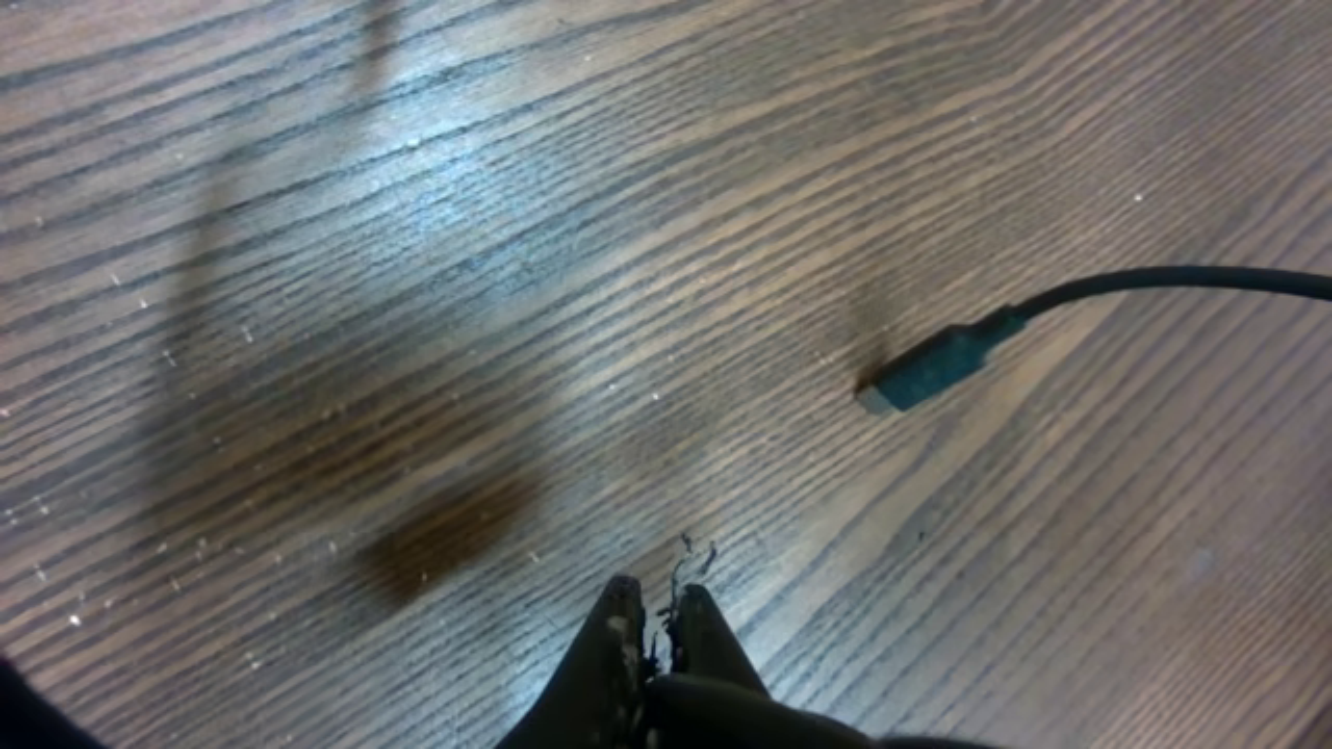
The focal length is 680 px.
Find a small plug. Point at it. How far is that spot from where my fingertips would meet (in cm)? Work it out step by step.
Where the fingertips would meet: at (661, 615), depth ≈ 9.5 cm
Small plug: at (945, 356), depth ≈ 16.8 cm
Ahead = object depth - fingertip depth = 16.8 - 9.5 = 7.3 cm
Right of the fingertips ≈ 7.0 cm
Down from the fingertips ≈ -3.8 cm
Straight-line distance = √(ahead² + right² + down²) = √(7.3² + 7.0² + (-3.8)²) = 10.8 cm
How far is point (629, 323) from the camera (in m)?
0.147
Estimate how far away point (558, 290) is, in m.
0.141
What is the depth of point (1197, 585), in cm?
21.5
